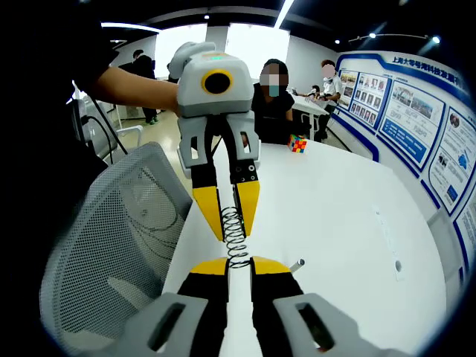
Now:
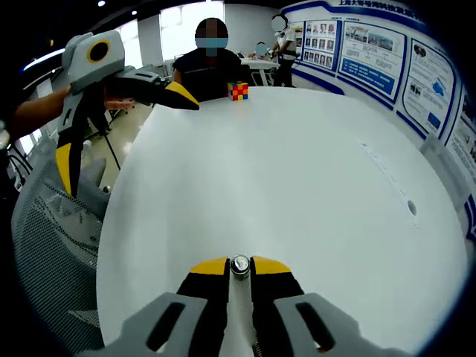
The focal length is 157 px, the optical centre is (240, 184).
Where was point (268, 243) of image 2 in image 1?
[304, 259]
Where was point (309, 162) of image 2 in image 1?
[336, 218]
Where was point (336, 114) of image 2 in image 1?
[365, 182]
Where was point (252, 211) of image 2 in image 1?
[299, 240]
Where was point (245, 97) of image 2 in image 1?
[301, 151]
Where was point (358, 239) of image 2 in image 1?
[353, 272]
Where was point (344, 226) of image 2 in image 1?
[347, 262]
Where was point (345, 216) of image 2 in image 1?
[349, 257]
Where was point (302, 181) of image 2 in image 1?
[329, 230]
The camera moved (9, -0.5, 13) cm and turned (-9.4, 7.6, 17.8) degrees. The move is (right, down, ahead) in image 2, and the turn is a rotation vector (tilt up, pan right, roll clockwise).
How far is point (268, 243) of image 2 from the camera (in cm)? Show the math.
In image 1: (304, 259)
Lens distortion: too large to triangulate
Depth ≈ 17.1 cm
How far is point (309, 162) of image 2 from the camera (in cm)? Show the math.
In image 1: (336, 218)
Lens distortion: too large to triangulate
Depth ≈ 26.2 cm
